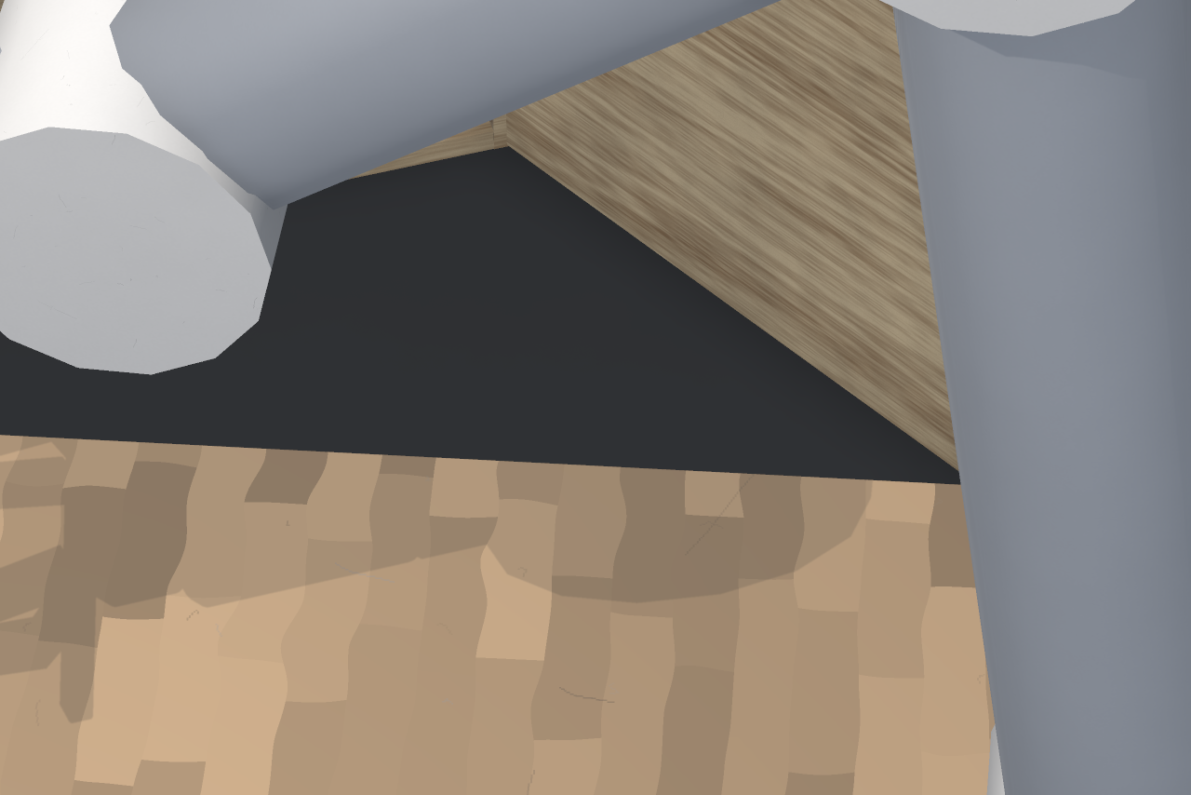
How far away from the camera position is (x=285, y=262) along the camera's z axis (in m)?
2.54

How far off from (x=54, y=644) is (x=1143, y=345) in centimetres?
55.9

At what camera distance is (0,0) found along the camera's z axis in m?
2.67

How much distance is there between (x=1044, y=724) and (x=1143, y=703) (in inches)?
1.17

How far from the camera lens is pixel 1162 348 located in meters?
0.99

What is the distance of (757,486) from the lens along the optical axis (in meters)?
1.48

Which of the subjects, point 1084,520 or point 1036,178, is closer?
point 1036,178

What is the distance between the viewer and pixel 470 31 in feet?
3.20

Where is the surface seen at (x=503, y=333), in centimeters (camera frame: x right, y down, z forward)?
(-5.6, -3.9, 249.3)

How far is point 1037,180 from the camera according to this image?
943mm

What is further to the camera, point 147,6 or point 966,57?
point 147,6

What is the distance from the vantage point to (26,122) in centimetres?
104.2

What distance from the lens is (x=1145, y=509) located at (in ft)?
3.36

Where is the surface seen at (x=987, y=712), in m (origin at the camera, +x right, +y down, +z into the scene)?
(0.135, 0.108, 1.410)

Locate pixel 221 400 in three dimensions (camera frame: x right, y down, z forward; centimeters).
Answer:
(-22.4, 0.2, 245.5)

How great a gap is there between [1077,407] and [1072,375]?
11 millimetres

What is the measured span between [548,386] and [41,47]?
1.41 meters

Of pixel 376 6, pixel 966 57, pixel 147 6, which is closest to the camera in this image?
pixel 966 57

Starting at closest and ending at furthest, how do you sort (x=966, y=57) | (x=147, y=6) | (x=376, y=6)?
1. (x=966, y=57)
2. (x=376, y=6)
3. (x=147, y=6)

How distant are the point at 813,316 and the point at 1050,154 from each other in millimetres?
1504

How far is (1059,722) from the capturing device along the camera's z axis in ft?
3.56

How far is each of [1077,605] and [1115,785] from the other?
73mm
